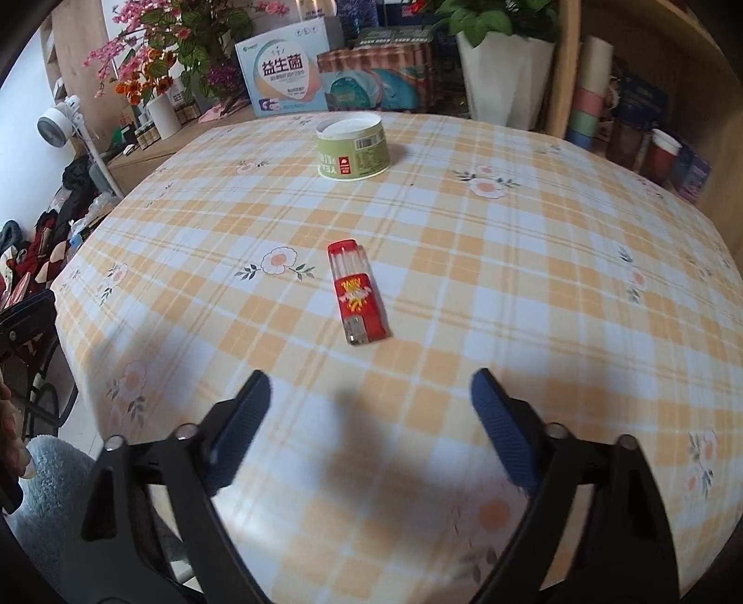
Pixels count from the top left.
Prompt: How wide is the red lighter at (x=357, y=300) where the fingers would close on it?
Response: About 23 millimeters.

Prompt: Tell which is farther away: the green paper cup at (x=352, y=143) or the red lighter at (x=357, y=300).
Response: The green paper cup lies farther out.

